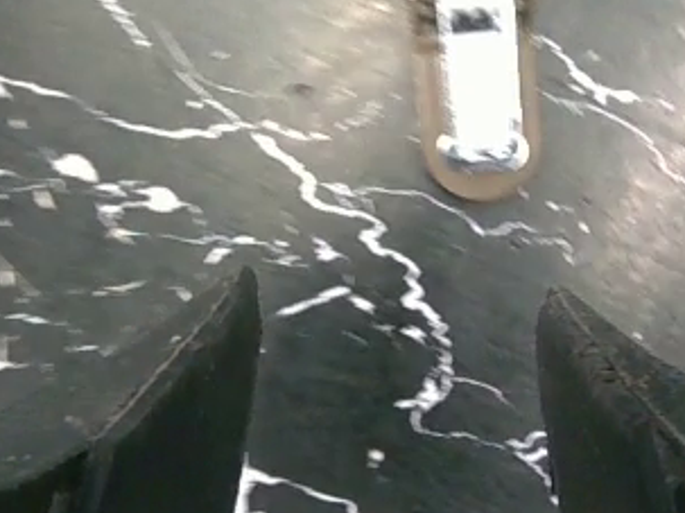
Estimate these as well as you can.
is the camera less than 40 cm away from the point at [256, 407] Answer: Yes
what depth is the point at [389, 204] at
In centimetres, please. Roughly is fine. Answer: 21
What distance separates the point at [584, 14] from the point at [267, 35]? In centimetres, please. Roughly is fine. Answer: 8
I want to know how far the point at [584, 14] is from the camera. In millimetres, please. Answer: 206
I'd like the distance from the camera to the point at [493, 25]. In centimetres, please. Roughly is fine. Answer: 19
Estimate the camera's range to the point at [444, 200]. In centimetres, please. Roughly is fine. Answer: 21
